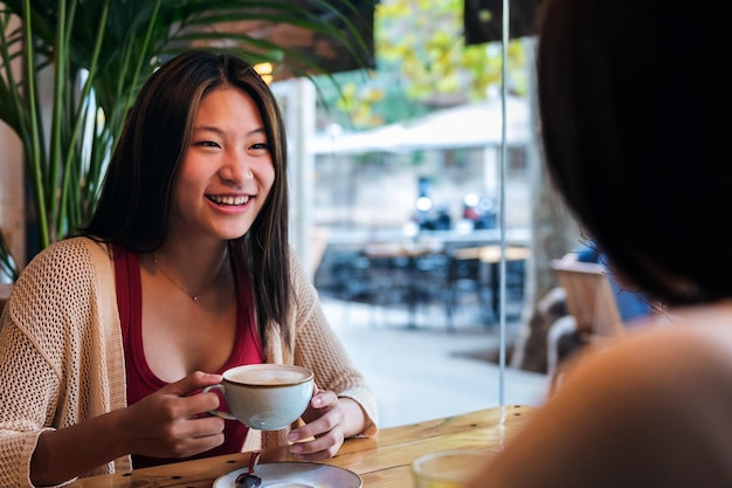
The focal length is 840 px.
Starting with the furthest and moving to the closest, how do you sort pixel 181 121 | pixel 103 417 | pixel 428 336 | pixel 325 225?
pixel 325 225 → pixel 428 336 → pixel 181 121 → pixel 103 417

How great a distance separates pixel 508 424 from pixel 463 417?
87 mm

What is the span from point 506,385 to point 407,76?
5.40 m

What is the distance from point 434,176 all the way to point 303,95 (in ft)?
25.6

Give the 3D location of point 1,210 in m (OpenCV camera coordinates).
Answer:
(-1.30, -0.12, 3.01)

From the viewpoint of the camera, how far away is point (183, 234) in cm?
162

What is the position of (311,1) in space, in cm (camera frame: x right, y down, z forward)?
(-17, -74, 256)

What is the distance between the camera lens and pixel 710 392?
1.59 feet

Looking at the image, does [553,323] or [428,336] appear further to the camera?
[428,336]

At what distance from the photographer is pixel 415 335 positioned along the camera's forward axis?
25.7 ft

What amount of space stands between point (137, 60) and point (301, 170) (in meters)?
2.68

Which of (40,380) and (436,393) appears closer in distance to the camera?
(40,380)

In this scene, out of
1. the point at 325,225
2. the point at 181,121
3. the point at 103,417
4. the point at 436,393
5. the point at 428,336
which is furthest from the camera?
the point at 325,225

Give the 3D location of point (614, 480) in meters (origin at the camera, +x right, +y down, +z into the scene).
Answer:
(0.15, 0.14, 0.49)

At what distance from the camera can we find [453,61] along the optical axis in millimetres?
8602

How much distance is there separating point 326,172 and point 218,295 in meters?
9.63

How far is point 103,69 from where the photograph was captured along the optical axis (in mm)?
1986

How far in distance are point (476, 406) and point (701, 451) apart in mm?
4808

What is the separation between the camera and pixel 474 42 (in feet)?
10.0

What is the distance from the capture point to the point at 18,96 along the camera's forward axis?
187 cm

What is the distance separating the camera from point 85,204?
7.07ft

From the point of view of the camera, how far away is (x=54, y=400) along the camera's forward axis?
1.44 m

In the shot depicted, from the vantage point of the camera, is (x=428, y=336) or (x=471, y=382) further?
(x=428, y=336)
